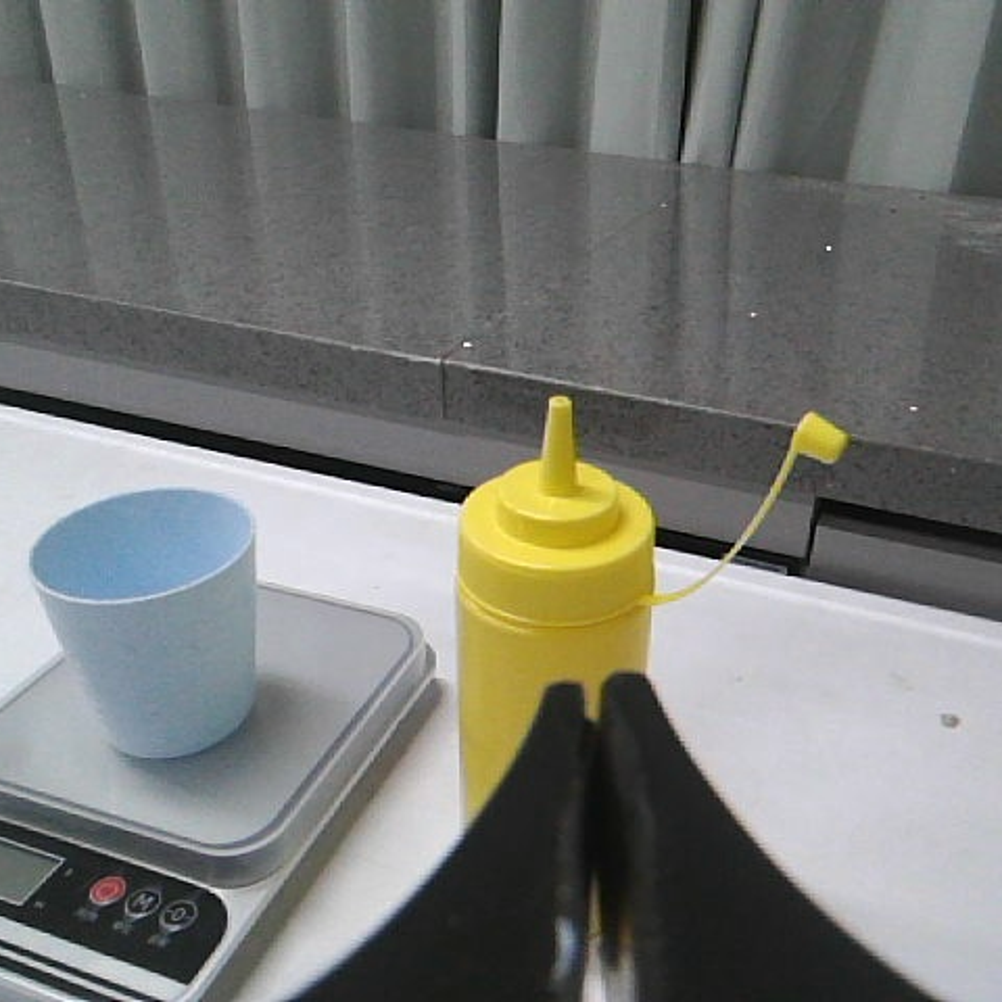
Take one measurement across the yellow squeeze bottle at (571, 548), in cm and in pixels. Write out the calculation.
Real span ≈ 6.6 cm
Edges: (495, 478), (651, 620)
Span in the image = sqrt((651 - 495)^2 + (620 - 478)^2) = 211 px
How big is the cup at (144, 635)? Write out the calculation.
Real span ≈ 10.0 cm
Edges: (139, 494), (150, 757)
Span in the image = sqrt((150 - 139)^2 + (757 - 494)^2) = 263 px
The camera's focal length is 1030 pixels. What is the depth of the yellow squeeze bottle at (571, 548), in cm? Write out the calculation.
Depth = focal length * real span / span in the image = 1030 * 6.6 / 211 = 32.2 cm
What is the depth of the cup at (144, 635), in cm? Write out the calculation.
Depth = focal length * real span / span in the image = 1030 * 10.0 / 263 = 39.2 cm
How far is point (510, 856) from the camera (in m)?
0.08
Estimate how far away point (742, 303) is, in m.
0.71
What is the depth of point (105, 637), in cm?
35.0
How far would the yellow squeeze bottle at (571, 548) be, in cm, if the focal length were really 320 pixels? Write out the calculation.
Depth = focal length * real span / span in the image = 320 * 6.6 / 211 = 10.0 cm
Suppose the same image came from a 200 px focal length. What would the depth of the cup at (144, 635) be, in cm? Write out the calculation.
Depth = focal length * real span / span in the image = 200 * 10.0 / 263 = 7.6 cm
